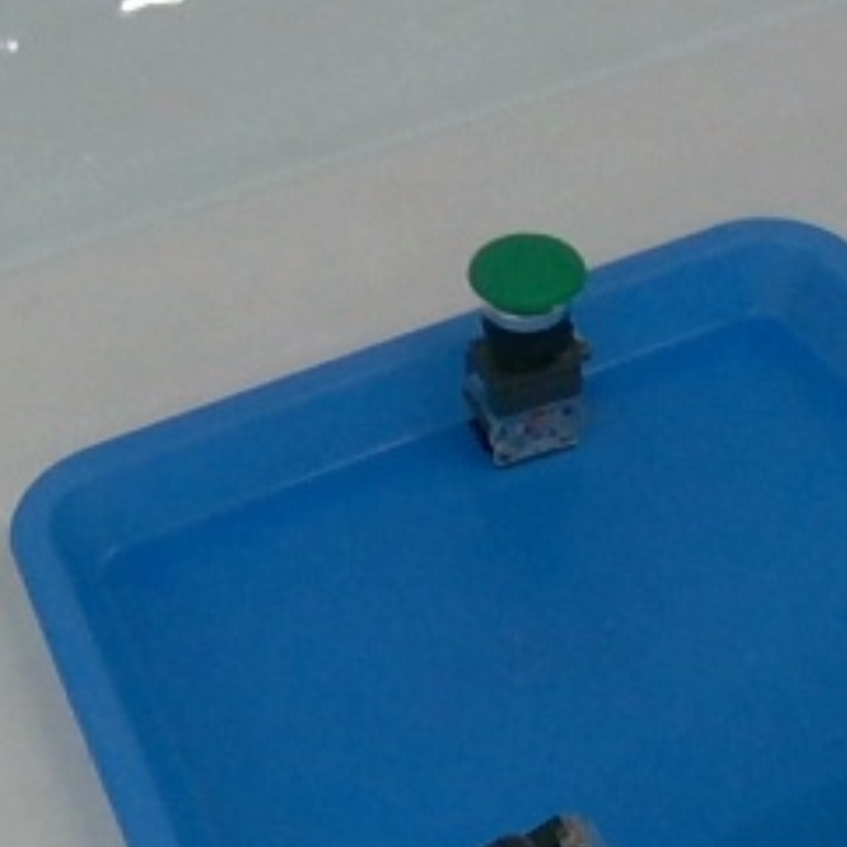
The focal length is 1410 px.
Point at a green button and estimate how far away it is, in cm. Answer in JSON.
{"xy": [519, 271], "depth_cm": 46.1}
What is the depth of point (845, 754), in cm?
42.4
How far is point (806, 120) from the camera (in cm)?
64.7
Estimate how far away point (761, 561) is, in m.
0.474
